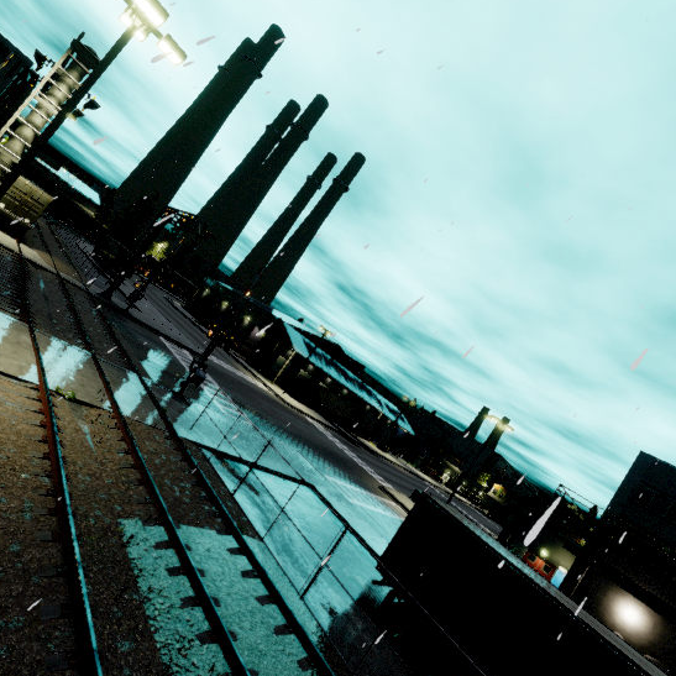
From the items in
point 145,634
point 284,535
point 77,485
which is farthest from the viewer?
point 284,535

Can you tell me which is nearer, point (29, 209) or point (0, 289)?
point (0, 289)

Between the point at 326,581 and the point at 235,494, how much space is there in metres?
4.01

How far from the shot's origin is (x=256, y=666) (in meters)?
6.68

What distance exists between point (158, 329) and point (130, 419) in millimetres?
23172

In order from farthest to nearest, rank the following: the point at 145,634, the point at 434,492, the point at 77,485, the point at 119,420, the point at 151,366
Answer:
the point at 434,492 → the point at 151,366 → the point at 119,420 → the point at 77,485 → the point at 145,634

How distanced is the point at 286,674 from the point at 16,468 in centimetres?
631

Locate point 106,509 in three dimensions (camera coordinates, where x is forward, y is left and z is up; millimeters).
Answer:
(8177, 4814, -3609)

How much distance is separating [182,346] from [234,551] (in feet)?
92.2

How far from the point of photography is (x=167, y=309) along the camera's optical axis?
2307 inches

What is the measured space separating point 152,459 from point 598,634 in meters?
12.0

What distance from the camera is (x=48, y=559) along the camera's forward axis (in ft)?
19.9

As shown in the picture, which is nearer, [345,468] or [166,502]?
[166,502]

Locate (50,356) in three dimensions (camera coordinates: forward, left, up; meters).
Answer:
(13.62, 9.86, -0.68)

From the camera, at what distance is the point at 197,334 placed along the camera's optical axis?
53.2 meters

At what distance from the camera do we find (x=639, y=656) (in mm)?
9411

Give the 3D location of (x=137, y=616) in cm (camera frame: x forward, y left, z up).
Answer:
(624, 321, -448)

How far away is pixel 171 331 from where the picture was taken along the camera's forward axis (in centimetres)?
3769

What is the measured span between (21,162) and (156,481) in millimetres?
8713

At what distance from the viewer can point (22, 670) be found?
14.7 feet

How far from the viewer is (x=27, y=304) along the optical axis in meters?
17.0

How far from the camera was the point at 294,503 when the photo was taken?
668 inches

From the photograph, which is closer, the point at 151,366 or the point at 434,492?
the point at 151,366
